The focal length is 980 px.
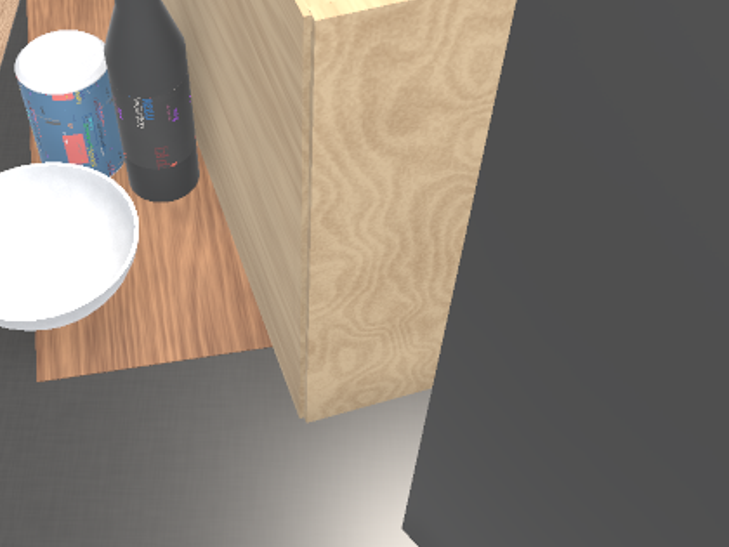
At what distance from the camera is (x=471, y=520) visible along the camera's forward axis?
543mm

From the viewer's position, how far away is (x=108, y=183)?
73.2 cm

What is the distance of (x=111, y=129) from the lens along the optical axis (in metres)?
0.77

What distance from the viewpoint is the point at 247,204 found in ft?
2.17

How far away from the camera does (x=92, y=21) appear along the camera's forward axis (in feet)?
3.04

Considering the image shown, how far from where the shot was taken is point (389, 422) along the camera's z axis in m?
0.68

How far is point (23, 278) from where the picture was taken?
0.73 metres

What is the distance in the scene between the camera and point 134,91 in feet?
2.28

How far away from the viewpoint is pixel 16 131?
834mm
